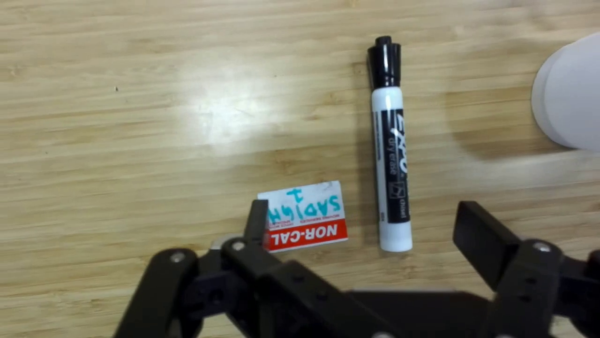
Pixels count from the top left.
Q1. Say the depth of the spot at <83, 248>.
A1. 20 cm

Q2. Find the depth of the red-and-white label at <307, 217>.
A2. 21 cm

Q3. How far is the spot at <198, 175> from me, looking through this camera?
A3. 20 cm

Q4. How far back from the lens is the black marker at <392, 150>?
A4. 19 cm

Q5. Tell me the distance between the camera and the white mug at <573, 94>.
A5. 18 cm

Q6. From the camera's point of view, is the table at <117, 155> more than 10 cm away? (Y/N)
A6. Y

